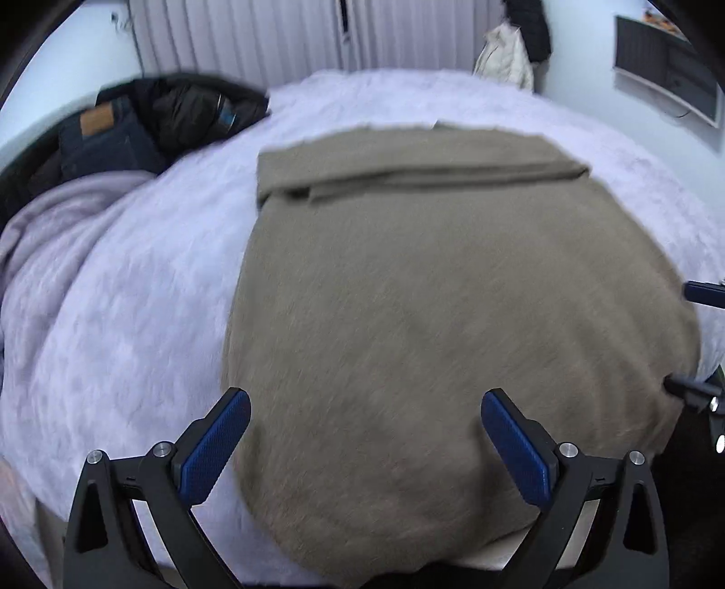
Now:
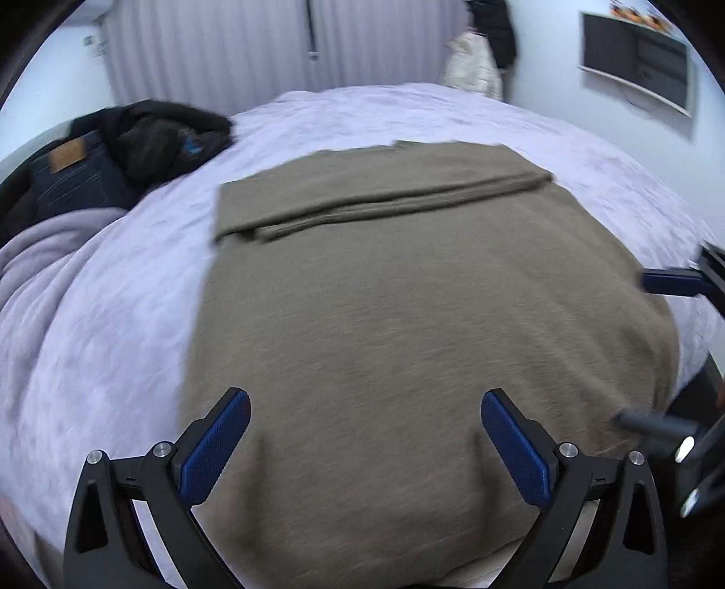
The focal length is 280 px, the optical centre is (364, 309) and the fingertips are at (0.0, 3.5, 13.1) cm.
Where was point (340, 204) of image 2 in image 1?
[385, 173]
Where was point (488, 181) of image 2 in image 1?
[528, 165]
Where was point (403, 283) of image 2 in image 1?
[443, 253]
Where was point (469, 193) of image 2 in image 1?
[510, 176]
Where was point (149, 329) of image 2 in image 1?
[186, 283]
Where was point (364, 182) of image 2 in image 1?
[411, 155]
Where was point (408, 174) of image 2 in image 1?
[451, 152]
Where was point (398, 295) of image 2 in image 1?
[437, 265]
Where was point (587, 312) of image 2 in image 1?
[617, 298]
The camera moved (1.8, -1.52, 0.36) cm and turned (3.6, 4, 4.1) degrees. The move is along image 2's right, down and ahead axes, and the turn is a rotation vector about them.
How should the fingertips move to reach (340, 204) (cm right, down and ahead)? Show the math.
Match in image 1: (385, 173)
Lens distortion: too large to triangulate
Depth by eye ≈ 25.4 cm
Right of the camera ≈ -2.4 cm
Down from the camera ≈ -10.1 cm
From the fingertips = (right, down, depth) - fingertips = (-2.4, -10.1, 25.4) - (0.0, 3.5, 13.1) = (-2.4, -13.6, 12.3) cm
Is that point where the fingertips would close? no
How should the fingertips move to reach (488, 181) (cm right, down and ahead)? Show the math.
Match in image 1: (528, 165)
Lens distortion: too large to triangulate
Depth by eye ≈ 27.0 cm
Right of the camera ≈ 14.0 cm
Down from the camera ≈ -14.5 cm
From the fingertips = (right, down, depth) - fingertips = (14.0, -14.5, 27.0) - (0.0, 3.5, 13.1) = (14.0, -18.0, 13.9) cm
Is that point where the fingertips would close? no
